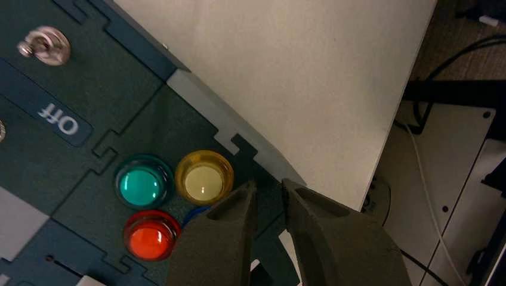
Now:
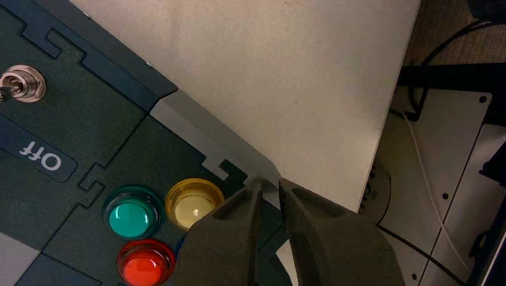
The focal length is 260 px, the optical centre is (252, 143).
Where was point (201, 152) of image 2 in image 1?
[213, 125]
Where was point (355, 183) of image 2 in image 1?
[359, 183]
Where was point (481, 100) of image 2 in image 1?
[485, 115]
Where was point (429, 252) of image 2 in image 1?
[427, 265]
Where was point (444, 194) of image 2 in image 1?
[444, 207]
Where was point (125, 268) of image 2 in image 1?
[131, 239]
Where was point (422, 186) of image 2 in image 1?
[422, 198]
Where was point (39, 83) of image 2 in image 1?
[63, 46]
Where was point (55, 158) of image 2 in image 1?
[72, 122]
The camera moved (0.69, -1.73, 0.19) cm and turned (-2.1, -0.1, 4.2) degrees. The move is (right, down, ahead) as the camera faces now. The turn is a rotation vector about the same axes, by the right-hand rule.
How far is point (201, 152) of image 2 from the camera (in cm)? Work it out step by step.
In image 1: (213, 125)
Lens distortion: small
With the camera's turn undone = (213, 125) rotated by (2.1, 0.1, -4.2) degrees = (212, 118)
Disparity in y = 118 - 152 = -34 px
Pixels from centre = 118 - 143 = -25 px
Depth = (focal length * move down - pixels from centre * move ahead) / disparity = (260 * (-1.73) - (-25) * 0.19) / (-34) = (-449.8 - (-4.75)) / (-34) = -445.05 / (-34) = 13.1 cm
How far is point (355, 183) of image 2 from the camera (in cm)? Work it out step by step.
In image 1: (359, 183)
Lens distortion: small
With the camera's turn undone = (359, 183) rotated by (2.1, 0.1, -4.2) degrees = (361, 165)
Disparity in y = 165 - 183 = -18 px
Pixels from centre = 165 - 143 = 22 px
Depth = (focal length * move down - pixels from centre * move ahead) / disparity = (260 * (-1.73) - 22 * 0.19) / (-18) = (-449.8 - 4.18) / (-18) = -453.98 / (-18) = 25.2 cm
